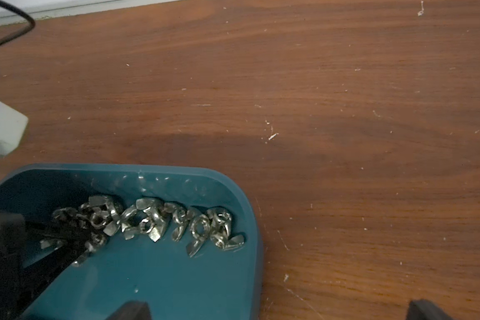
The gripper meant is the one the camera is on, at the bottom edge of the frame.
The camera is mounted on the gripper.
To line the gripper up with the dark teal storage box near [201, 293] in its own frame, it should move 53 mm to the left and 105 mm down.
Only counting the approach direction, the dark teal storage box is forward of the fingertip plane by 95 mm.
